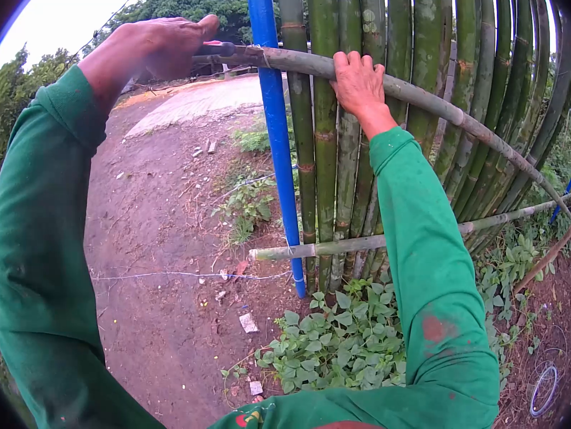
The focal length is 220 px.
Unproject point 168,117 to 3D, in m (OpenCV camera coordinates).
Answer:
(-2.152, -1.767, 3.343)

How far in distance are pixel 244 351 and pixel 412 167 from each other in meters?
1.32

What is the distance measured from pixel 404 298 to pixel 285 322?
3.296ft

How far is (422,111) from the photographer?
0.40m

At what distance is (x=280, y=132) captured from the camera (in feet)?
1.56

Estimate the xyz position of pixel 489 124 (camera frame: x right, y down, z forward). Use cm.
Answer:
(63.2, -28.3, 41.2)

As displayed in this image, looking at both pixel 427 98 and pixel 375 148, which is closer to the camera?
pixel 375 148

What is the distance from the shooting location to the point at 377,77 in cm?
30.0

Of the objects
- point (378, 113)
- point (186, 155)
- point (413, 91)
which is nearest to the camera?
point (378, 113)

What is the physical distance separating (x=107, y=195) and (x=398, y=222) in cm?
296.5

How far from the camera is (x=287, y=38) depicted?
0.31 meters

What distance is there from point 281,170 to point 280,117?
5.94 inches

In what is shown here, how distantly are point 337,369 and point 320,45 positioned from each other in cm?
115.9

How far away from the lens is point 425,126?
427 millimetres

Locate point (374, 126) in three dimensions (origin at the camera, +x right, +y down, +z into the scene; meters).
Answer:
(0.133, -0.132, 0.292)

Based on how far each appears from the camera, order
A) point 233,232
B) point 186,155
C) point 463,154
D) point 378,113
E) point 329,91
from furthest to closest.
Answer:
point 186,155
point 233,232
point 463,154
point 329,91
point 378,113

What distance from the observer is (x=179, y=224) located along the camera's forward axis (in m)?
1.76

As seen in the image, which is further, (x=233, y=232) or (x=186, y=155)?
(x=186, y=155)

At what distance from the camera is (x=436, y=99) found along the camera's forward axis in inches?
12.81

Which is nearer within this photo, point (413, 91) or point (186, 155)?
point (413, 91)

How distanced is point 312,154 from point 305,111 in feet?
0.42

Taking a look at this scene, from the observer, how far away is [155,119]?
3369 millimetres

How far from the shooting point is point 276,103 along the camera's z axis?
0.42 meters
